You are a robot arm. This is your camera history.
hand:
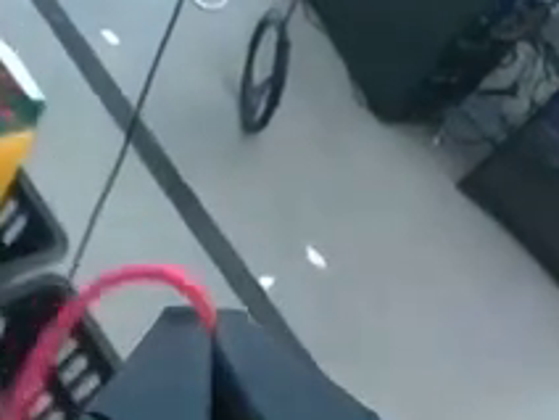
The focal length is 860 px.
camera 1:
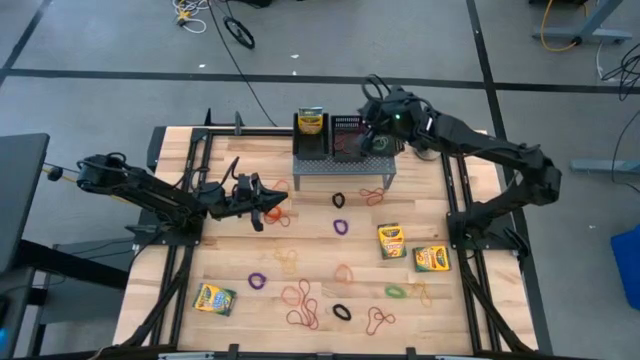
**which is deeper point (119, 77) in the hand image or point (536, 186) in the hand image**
Point (536, 186) in the hand image.

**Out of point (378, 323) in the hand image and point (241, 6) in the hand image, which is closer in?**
Point (378, 323) in the hand image.

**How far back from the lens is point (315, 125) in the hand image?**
2.27m.

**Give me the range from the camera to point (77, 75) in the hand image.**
1.91m.

